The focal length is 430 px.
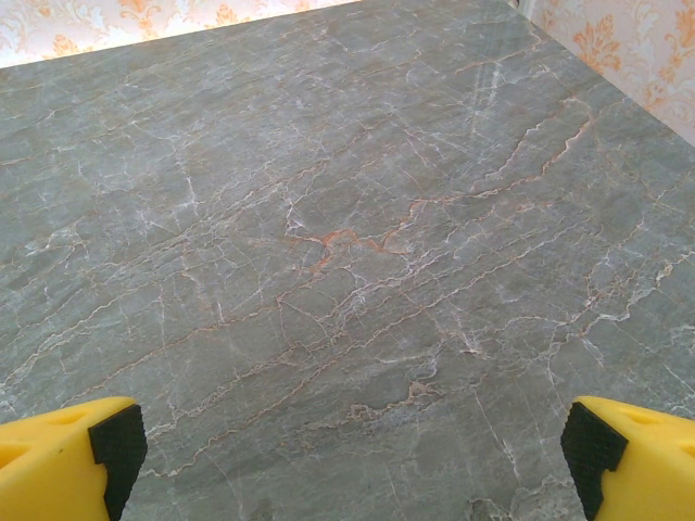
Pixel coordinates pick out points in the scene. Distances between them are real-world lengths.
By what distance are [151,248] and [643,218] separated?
24.1 cm

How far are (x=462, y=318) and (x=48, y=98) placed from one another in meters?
0.32

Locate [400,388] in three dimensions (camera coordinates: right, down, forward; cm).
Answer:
(1.8, 4.9, 15.9)

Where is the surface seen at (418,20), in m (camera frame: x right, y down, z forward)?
(0.055, -0.196, 0.348)

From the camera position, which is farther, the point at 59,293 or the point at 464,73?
the point at 464,73

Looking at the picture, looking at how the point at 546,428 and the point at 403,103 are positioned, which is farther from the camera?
the point at 403,103

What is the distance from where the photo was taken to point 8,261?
0.682ft

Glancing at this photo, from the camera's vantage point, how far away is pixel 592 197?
8.43 inches

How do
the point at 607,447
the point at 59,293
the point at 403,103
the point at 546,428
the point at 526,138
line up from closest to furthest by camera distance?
the point at 607,447
the point at 546,428
the point at 59,293
the point at 526,138
the point at 403,103

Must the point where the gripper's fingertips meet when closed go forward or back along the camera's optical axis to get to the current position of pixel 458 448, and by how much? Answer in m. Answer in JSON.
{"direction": "forward", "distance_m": 0.051}

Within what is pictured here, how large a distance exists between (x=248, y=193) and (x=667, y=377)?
20.3 centimetres

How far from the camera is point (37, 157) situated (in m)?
0.26

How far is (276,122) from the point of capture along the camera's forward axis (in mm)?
268

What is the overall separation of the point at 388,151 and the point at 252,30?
19.5 cm

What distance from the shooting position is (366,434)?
149 millimetres

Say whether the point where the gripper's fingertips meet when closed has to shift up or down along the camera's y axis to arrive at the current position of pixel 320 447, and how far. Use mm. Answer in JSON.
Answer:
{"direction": "down", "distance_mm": 31}

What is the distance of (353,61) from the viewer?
1.021 feet

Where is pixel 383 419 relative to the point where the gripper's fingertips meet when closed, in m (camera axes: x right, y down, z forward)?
(0.011, 0.023, 0.059)

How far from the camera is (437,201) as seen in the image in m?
0.22

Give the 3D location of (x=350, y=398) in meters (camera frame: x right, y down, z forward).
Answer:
(-0.001, 0.053, 0.157)

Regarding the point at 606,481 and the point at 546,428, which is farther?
the point at 546,428

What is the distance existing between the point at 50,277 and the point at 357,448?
16.5 centimetres

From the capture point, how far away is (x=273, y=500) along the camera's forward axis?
0.14 m

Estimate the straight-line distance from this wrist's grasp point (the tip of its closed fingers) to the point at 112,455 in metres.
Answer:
0.05

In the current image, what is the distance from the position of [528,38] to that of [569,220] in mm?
189

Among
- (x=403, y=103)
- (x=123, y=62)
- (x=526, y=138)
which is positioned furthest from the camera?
(x=123, y=62)

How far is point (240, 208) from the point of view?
0.22 meters
